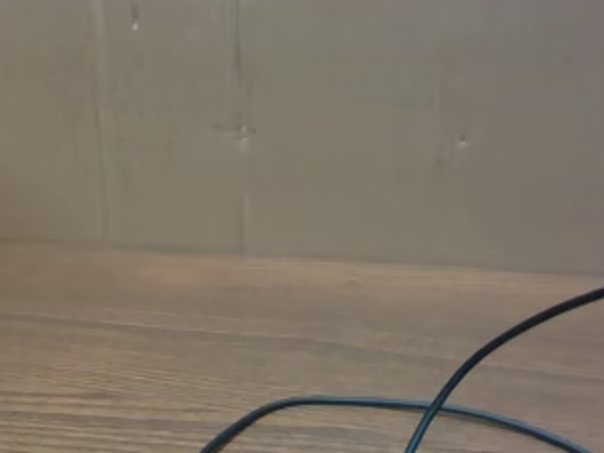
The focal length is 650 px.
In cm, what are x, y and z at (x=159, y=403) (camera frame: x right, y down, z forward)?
(-9.4, 11.7, 41.6)

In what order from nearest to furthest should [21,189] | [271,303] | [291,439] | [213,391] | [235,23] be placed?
[291,439] → [213,391] → [271,303] → [235,23] → [21,189]

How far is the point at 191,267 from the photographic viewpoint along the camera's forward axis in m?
0.62

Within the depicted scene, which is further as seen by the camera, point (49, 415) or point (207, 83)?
point (207, 83)

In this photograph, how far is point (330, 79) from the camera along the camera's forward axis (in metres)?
0.59

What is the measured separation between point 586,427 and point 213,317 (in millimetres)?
267

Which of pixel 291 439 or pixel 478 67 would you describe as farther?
pixel 478 67

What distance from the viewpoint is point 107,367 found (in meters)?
0.46

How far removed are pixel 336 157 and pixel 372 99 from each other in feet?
0.19

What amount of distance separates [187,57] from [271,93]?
8.5 centimetres

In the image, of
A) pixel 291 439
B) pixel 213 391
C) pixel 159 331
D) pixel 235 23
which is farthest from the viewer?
pixel 235 23

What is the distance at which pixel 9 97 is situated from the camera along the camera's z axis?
0.64 m

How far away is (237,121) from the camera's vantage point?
61.3 cm

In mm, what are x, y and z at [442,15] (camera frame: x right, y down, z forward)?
(107, -167, 561)

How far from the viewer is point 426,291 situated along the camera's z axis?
0.58 meters

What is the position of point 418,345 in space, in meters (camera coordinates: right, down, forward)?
(0.082, 0.087, 0.493)

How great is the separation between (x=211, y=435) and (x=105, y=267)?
11.15 inches

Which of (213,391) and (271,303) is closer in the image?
(213,391)

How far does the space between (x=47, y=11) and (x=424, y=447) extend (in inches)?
20.05

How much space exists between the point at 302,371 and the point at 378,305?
11.9 cm

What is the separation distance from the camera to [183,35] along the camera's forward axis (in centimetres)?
59.6

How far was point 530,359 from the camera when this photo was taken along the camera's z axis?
48.0 cm

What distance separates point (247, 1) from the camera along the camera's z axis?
579mm
